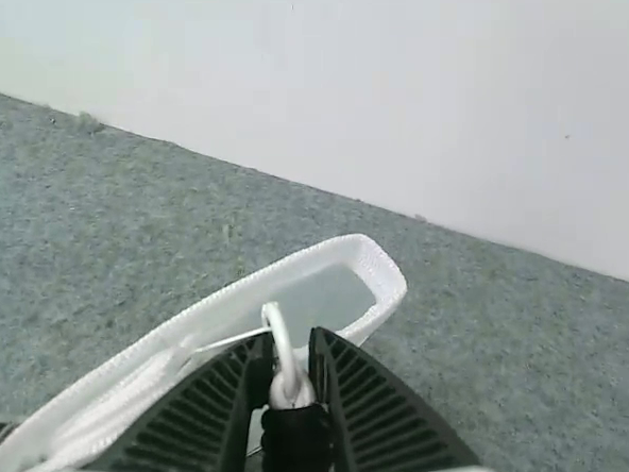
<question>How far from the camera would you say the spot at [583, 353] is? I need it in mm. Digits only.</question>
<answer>374</answer>
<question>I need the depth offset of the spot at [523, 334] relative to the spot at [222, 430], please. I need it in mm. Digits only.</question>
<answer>288</answer>
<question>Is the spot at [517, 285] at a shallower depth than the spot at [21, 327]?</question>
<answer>no</answer>
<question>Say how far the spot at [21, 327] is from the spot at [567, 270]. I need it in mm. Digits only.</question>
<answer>460</answer>
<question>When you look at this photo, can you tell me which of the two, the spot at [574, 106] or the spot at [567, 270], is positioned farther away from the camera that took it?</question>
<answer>spot at [567, 270]</answer>
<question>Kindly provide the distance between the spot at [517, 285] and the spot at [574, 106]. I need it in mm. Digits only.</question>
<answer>156</answer>
